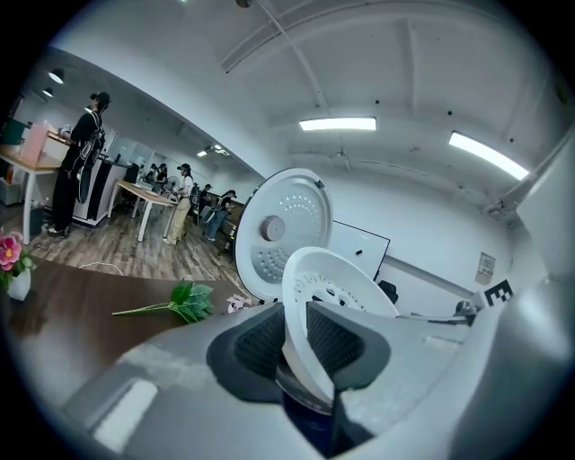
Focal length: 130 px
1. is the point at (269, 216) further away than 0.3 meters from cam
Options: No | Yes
No
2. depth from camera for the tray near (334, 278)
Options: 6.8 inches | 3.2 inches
6.8 inches
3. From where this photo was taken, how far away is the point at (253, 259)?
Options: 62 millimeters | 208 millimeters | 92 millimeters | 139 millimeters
208 millimeters
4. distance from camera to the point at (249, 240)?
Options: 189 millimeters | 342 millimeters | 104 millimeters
189 millimeters
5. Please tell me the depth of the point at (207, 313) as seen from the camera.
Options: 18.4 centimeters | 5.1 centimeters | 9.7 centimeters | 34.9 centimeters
34.9 centimeters
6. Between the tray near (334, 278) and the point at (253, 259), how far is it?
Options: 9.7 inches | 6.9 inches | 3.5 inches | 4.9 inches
4.9 inches
